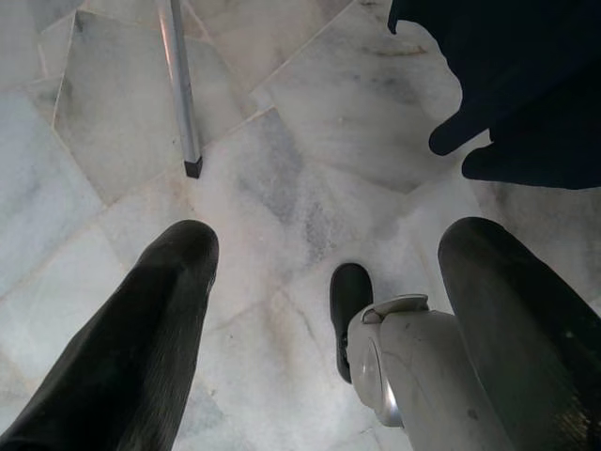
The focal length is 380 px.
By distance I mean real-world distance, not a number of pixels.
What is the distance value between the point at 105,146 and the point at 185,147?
0.158 m

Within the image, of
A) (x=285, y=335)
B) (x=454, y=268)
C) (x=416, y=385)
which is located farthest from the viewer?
(x=285, y=335)

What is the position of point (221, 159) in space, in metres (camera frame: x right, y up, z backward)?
(-0.135, 0.113, -0.627)

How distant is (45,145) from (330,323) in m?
0.566

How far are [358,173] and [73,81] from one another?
1.656ft

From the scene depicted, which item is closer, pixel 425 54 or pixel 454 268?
pixel 454 268

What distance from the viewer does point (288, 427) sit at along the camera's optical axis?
623mm

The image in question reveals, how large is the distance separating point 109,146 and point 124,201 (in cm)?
9.7

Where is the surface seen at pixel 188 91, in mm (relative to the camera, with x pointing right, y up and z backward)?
(-161, 192, -529)

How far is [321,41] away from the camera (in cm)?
63.0

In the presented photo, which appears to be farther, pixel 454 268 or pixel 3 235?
pixel 3 235

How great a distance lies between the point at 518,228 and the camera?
2.051ft

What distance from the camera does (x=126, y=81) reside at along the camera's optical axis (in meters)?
0.627

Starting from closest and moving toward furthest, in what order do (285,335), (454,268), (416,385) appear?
(454,268)
(416,385)
(285,335)

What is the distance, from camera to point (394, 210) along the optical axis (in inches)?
24.67

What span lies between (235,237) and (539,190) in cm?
51.4

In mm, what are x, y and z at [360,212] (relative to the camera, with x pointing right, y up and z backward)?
(97, 24, -627)

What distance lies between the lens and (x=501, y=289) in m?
0.075

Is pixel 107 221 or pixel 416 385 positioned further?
pixel 107 221

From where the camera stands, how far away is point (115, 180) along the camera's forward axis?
2.058 ft

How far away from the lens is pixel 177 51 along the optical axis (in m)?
0.454

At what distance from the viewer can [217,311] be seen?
0.625 meters

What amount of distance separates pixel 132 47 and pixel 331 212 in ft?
1.430
